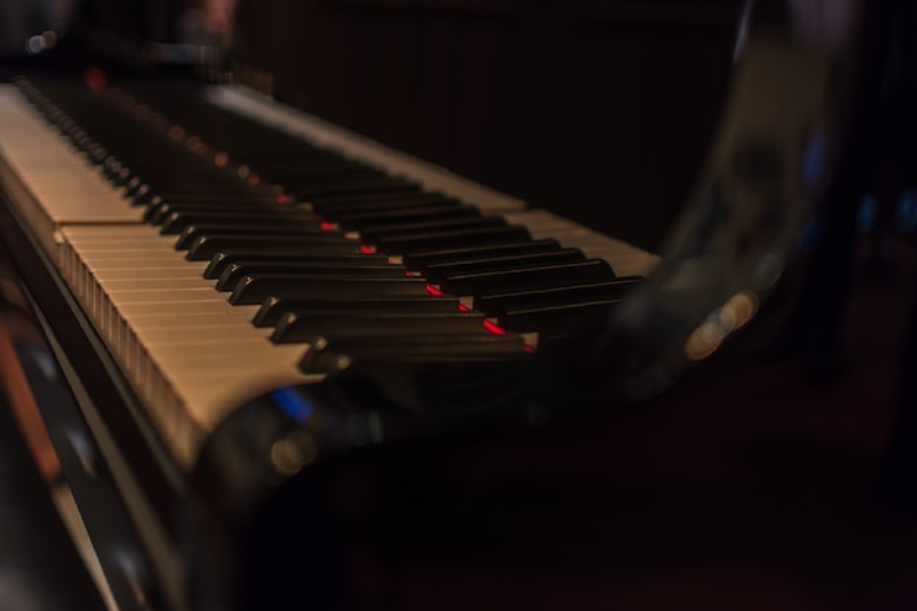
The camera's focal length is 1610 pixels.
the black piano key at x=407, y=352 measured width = 0.9 cm
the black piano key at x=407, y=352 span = 8.5 cm
